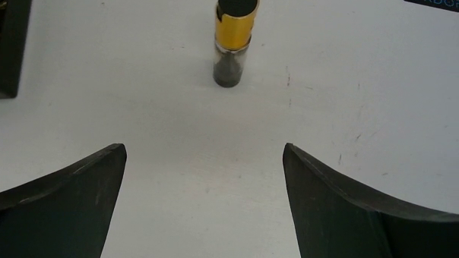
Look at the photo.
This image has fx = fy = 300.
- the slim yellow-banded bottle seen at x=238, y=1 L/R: Right
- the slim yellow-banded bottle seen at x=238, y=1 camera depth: 28 cm
